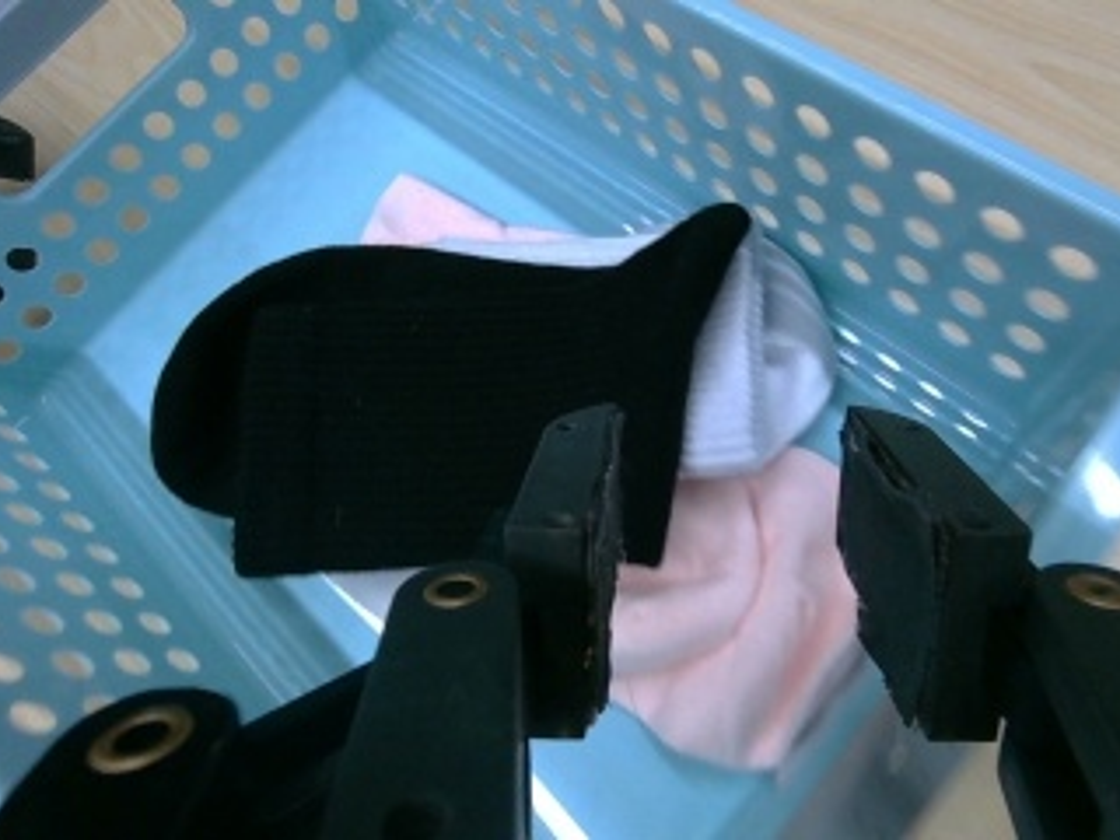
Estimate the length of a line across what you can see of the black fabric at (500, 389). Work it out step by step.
Real size ~ 14.0 cm
Opposite edges: (154, 400), (689, 384)
Size in pixels = sqrt((689 - 154)**2 + (400 - 384)**2) = 535 px
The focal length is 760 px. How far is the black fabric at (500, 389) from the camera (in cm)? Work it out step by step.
Distance from the camera = focal length * real size / size in pixels = 760 * 14.0 / 535 = 19.9 cm
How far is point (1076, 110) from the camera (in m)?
0.227
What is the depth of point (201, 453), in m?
0.198
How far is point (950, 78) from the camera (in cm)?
23.8
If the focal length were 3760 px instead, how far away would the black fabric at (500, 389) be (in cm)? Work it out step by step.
Distance from the camera = focal length * real size / size in pixels = 3760 * 14.0 / 535 = 98.4 cm
